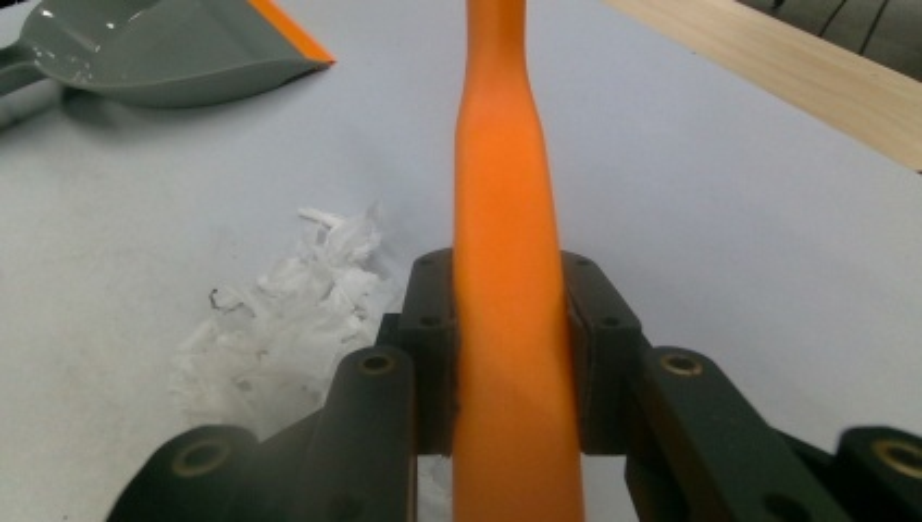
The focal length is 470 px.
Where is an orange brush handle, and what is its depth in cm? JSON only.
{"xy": [516, 442], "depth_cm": 7.7}
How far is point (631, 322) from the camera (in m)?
0.076
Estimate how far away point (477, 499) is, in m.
0.074
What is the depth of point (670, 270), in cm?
21.1
